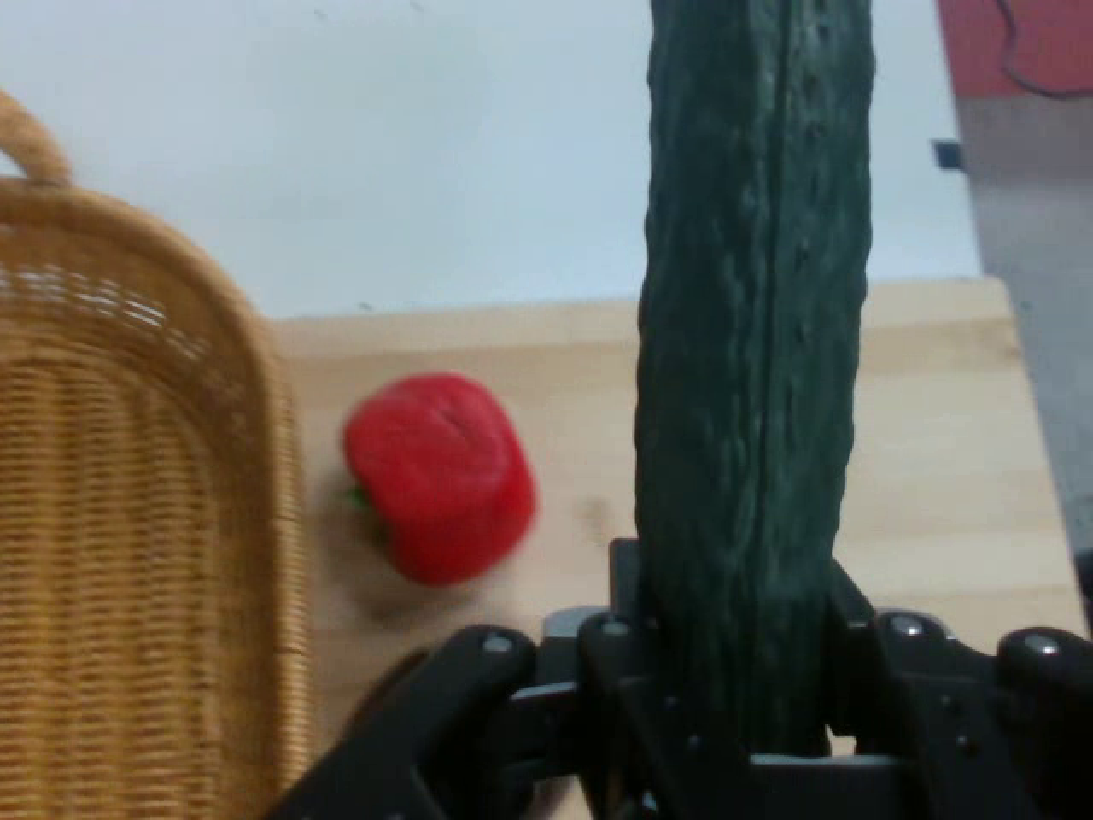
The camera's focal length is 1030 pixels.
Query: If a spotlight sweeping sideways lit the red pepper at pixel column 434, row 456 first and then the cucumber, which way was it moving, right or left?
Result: Right.
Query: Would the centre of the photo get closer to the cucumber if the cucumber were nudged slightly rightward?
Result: No.
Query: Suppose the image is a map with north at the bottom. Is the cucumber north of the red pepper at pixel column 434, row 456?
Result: No.
